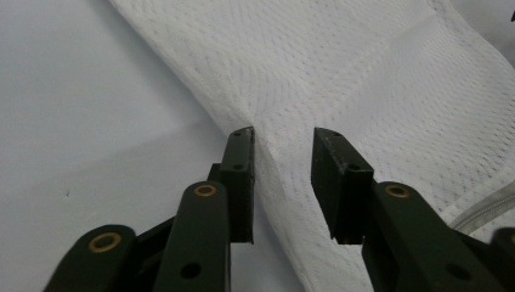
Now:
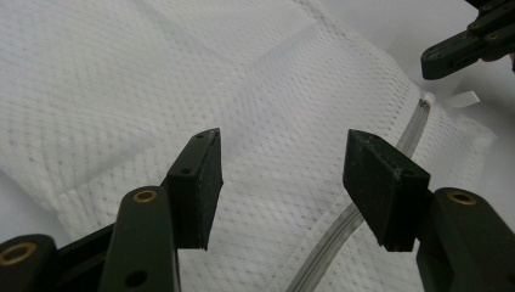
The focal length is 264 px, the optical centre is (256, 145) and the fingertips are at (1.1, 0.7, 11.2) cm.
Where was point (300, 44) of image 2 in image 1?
[424, 32]
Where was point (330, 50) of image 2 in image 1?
[450, 45]
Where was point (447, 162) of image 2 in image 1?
out of view
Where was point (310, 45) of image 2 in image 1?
[432, 36]
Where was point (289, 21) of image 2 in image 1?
[414, 6]
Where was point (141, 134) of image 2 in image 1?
[289, 90]
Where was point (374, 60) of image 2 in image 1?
[498, 65]
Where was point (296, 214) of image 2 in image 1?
[430, 193]
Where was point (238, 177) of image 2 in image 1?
[373, 150]
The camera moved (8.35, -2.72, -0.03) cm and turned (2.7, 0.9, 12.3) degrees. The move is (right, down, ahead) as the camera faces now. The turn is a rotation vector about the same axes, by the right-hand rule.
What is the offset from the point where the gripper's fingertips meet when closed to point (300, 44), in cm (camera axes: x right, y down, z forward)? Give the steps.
Match in image 1: (424, 32)
Lens distortion: small
With the camera's turn undone = (424, 32) rotated by (-2.7, -0.9, -12.3) degrees = (389, 16)
Parallax in x = 389 - 300 = 89 px
Pixels from centre = 389 - 256 = 133 px
Depth = (focal length × move right - pixels from centre × move ahead) / parallax = (264 × 8.35 - 133 × (-0.03)) / 89 = (2204.4 - (-3.99)) / 89 = 2208.39 / 89 = 24.8 cm
Right of the camera = (x - centre x) × depth / focal length = (300 - 256) × 24.8 / 264 = 4.1 cm
Down from the camera = (y - centre y) × depth / focal length = (44 - 145) × 24.8 / 264 = -9.5 cm
From the fingertips = (right, down, depth) - fingertips = (4.1, -9.5, 24.8) - (1.1, 0.7, 11.2) = (3.0, -10.2, 13.6) cm
Between the fingers? no
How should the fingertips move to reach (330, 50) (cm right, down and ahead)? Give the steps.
Match in image 1: (450, 45)
Lens distortion: small
With the camera's turn undone = (450, 45) rotated by (-2.7, -0.9, -12.3) degrees = (416, 23)
Parallax in x = 416 - 330 = 86 px
Pixels from centre = 416 - 256 = 160 px
Depth = (focal length × move right - pixels from centre × move ahead) / parallax = (264 × 8.35 - 160 × (-0.03)) / 86 = (2204.4 - (-4.8)) / 86 = 2209.2 / 86 = 25.7 cm
Right of the camera ≈ 7.3 cm
Down from the camera ≈ -9.3 cm
From the fingertips = (right, down, depth) - fingertips = (7.3, -9.3, 25.7) - (1.1, 0.7, 11.2) = (6.2, -10.0, 14.5) cm
Between the fingers? no
